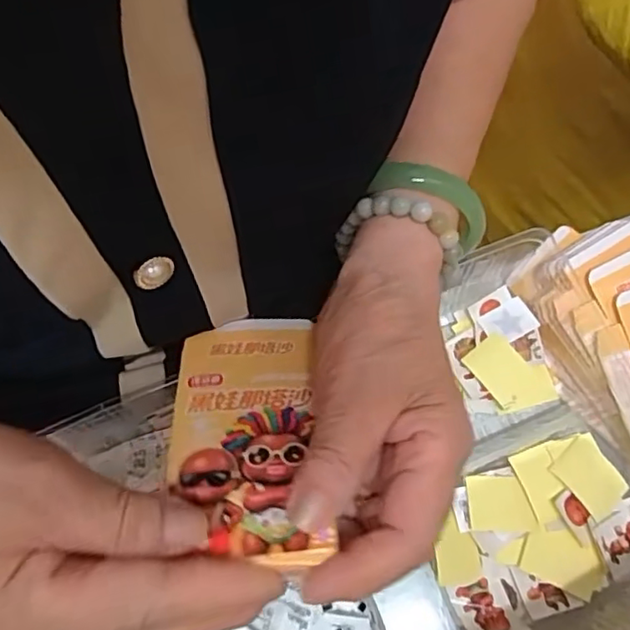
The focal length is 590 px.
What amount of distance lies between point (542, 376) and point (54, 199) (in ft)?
0.955

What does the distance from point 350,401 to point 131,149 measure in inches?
4.59

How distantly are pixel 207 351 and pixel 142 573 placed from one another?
0.366 ft

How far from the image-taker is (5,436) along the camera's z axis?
0.197 m

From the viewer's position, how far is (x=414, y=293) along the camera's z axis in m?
0.237

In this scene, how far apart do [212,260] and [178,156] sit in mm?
55

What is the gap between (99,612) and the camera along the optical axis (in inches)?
7.09

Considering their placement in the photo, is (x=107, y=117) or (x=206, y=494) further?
(x=206, y=494)

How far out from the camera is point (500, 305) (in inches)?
14.63

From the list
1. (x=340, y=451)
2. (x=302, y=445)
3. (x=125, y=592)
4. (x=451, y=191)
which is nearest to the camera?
(x=125, y=592)

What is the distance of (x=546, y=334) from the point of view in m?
0.364

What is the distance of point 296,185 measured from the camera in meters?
0.339

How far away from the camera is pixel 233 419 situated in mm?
251

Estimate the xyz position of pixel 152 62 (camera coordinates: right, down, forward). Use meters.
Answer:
(-0.050, -0.078, 0.182)

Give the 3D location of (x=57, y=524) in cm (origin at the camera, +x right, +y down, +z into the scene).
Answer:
(-8.1, 6.6, 18.5)

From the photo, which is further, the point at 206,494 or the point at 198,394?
the point at 198,394

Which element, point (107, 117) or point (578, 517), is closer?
point (107, 117)

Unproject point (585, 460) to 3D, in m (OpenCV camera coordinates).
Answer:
(0.156, 0.084, 0.341)

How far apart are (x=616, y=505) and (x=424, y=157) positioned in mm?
224

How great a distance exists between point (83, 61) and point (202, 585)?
0.168m

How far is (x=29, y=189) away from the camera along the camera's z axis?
0.628 ft

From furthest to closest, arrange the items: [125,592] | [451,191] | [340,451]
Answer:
1. [451,191]
2. [340,451]
3. [125,592]

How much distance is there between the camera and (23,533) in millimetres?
181
